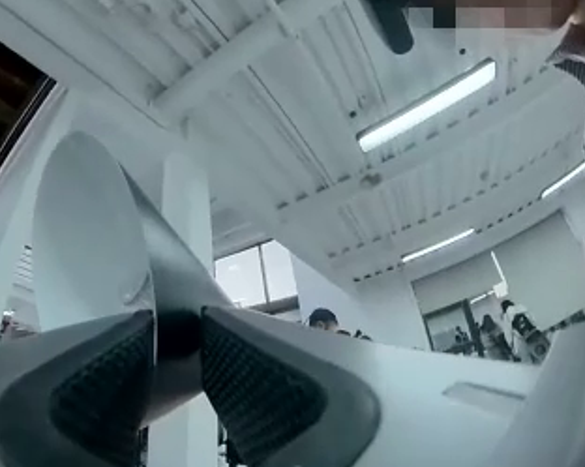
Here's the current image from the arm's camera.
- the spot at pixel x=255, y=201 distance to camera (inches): 108.8
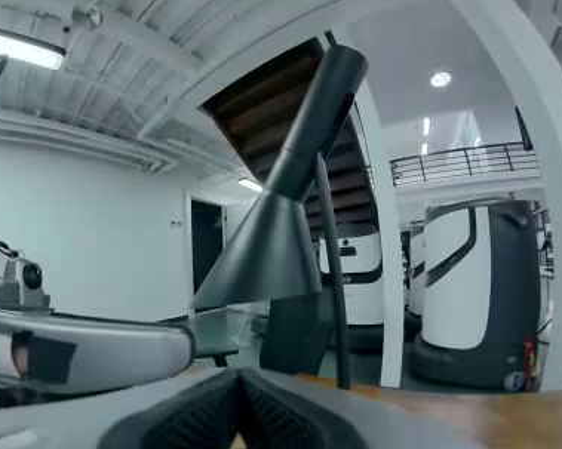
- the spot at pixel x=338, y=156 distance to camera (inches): 96.3
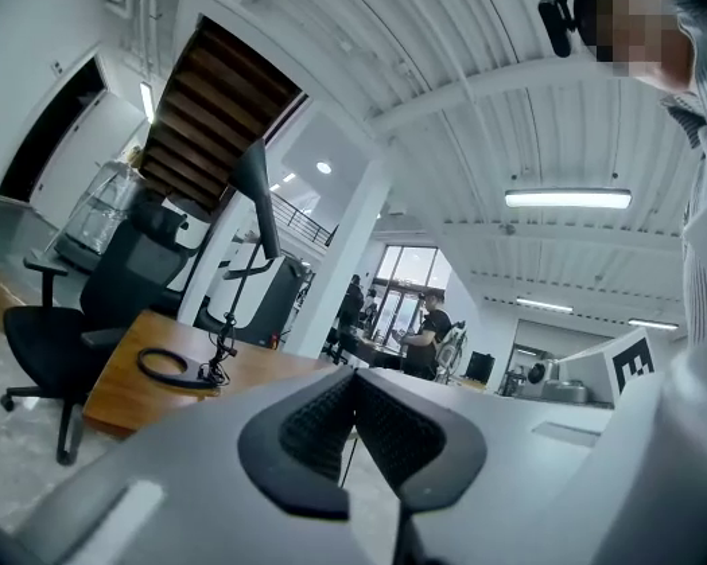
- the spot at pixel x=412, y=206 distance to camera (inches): 100.0
